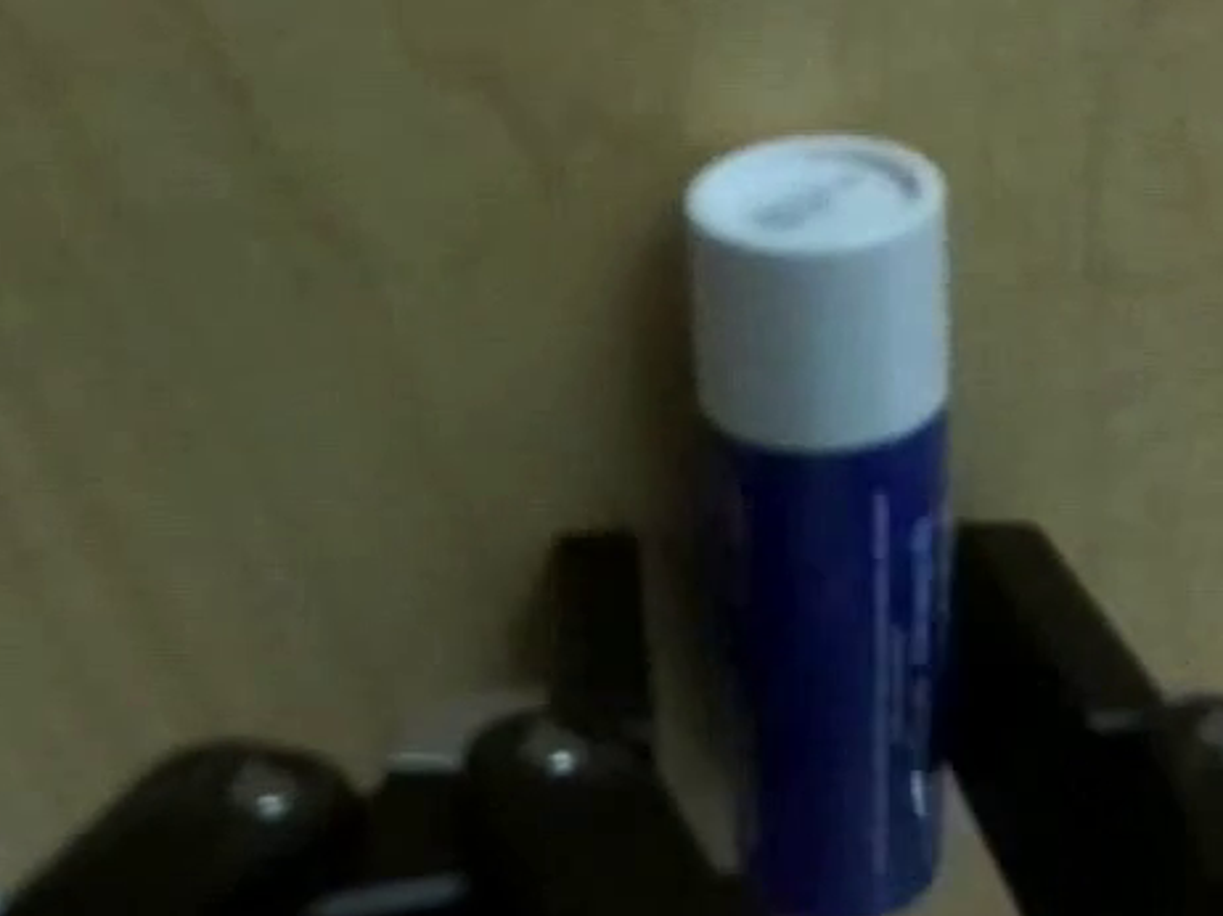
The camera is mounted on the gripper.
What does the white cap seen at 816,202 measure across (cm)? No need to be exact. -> 2 centimeters
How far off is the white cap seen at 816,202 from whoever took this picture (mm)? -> 145 millimeters
